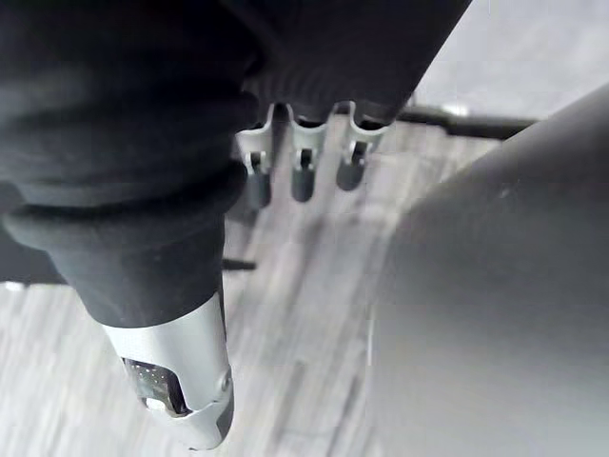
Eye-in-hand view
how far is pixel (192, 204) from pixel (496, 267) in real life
~5.0 inches
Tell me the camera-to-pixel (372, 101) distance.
~3.3 inches
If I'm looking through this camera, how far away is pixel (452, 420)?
~5.1 inches
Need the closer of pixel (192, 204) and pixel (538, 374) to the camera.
pixel (192, 204)
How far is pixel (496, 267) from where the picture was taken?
~4.8 inches
